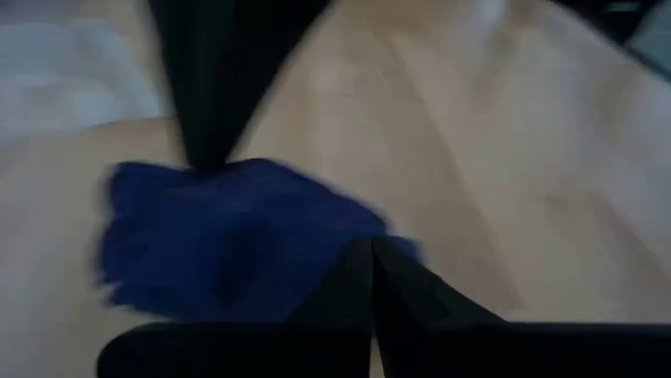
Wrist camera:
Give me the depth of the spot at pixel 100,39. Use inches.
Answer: 11.7in
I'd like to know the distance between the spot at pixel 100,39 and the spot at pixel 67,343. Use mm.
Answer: 268mm
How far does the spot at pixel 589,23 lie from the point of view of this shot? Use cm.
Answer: 41.1cm
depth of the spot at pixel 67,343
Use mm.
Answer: 132mm
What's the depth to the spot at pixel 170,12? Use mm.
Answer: 92mm
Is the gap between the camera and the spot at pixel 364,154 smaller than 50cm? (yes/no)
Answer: yes
